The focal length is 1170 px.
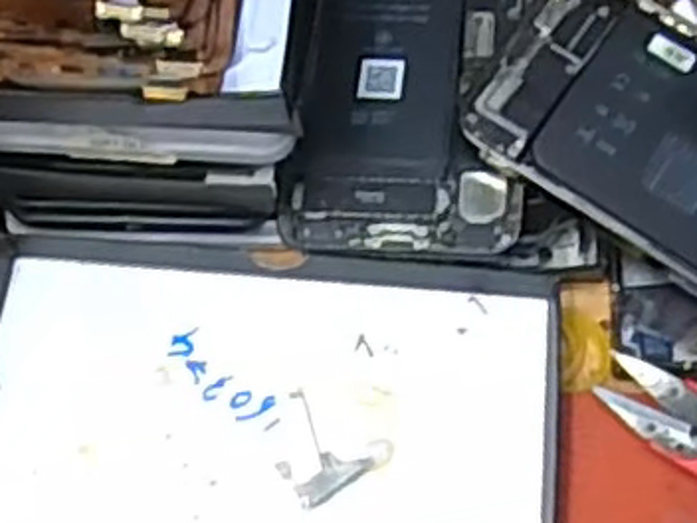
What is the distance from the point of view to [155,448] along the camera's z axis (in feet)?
1.18

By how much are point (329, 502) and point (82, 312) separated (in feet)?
0.33

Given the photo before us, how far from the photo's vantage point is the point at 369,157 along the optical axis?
37.7cm

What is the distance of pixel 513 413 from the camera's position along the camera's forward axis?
0.36m

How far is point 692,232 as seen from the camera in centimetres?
35.1

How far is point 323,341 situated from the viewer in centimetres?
37.0

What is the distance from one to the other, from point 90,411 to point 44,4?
131mm

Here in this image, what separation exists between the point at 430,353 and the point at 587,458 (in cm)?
5.7

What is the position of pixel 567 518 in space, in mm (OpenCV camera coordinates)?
(66, 77, 350)

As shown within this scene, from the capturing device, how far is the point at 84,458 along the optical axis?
35.8cm

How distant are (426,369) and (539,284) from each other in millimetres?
45

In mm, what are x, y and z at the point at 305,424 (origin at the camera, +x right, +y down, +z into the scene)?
(-13, 50, 359)

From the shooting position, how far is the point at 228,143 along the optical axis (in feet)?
1.16

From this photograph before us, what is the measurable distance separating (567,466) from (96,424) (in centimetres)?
14.4

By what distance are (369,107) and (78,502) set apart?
152mm

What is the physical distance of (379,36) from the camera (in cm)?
38.8

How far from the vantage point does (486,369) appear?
0.36 m

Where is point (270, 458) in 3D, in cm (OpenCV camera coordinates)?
(-2.3, 5.9, 35.5)
